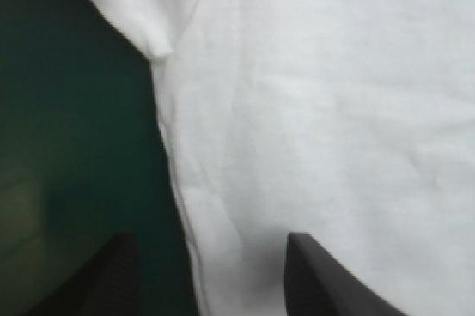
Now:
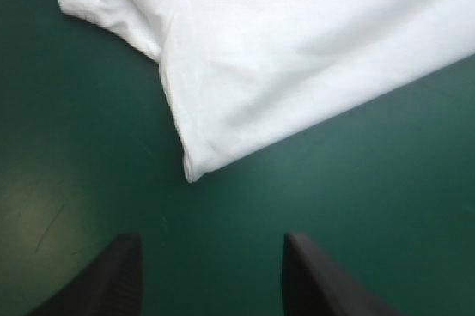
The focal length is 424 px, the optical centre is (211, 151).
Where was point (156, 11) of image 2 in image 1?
out of view
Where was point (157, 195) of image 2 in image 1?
out of view
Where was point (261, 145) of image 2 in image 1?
out of view
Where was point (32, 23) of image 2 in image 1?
out of view
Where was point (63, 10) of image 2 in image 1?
out of view
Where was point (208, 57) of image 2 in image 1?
out of view
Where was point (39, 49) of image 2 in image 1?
out of view
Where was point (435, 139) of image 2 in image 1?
out of view
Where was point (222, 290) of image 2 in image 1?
out of view
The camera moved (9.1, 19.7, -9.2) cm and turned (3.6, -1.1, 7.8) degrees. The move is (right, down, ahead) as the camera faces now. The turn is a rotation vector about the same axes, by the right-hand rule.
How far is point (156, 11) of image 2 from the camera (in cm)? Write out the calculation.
In image 1: out of view, so can't triangulate
Estimated depth ≈ 22.7 cm
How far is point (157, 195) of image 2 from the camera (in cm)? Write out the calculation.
In image 1: out of view, so can't triangulate
Estimated depth ≈ 24.3 cm
